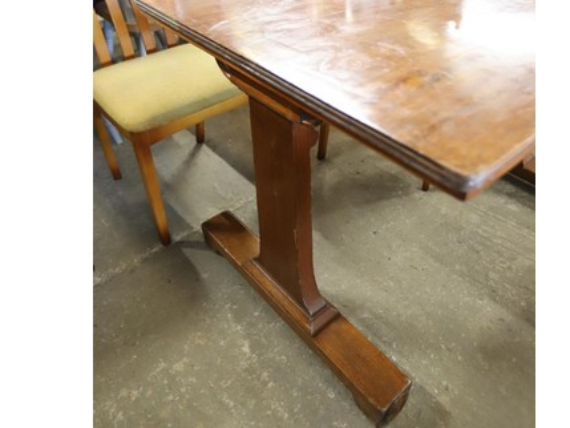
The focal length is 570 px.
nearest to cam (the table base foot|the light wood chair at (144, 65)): The table base foot
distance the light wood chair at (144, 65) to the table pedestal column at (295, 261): 658 mm
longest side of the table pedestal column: 755 mm
